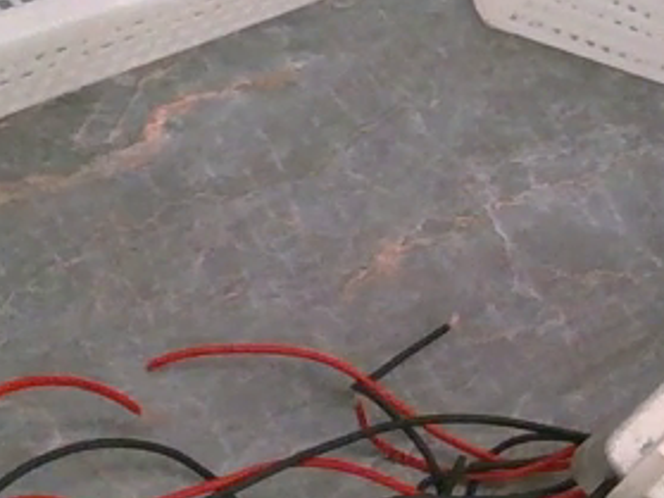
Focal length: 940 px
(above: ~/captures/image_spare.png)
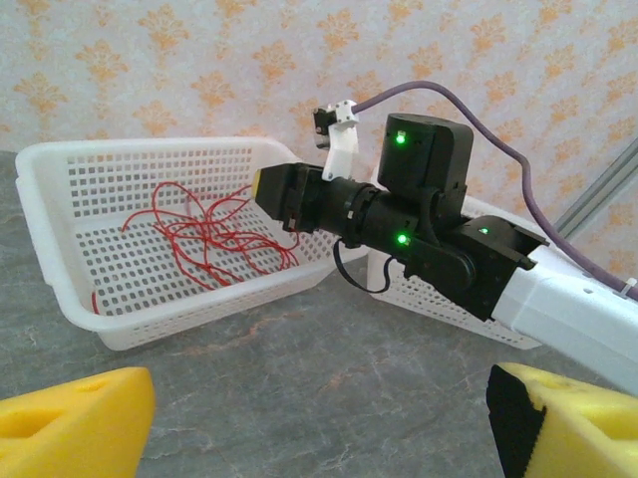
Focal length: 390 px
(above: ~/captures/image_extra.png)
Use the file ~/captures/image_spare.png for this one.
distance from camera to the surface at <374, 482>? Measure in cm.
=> 35 cm
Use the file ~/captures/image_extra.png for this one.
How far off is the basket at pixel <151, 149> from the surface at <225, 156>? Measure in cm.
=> 11 cm
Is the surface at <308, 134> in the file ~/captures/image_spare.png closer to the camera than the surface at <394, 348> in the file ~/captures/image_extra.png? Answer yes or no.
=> yes
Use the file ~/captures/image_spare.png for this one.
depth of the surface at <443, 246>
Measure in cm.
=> 42 cm
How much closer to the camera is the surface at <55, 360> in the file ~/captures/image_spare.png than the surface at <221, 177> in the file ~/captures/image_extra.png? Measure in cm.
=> 25 cm
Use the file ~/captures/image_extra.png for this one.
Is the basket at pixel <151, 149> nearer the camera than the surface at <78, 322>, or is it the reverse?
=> the surface at <78, 322>
